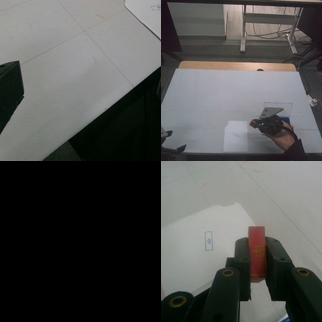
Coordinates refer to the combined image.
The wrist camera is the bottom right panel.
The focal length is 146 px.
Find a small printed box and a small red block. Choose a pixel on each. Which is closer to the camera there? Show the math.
Small printed box: pixel (209, 241), depth ≈ 20.1 cm
Small red block: pixel (257, 253), depth ≈ 9.4 cm
Comparison: 9.4 < 20.1
Closer: small red block
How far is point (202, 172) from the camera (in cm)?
27.0
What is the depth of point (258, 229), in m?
0.10
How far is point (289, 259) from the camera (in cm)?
7.7
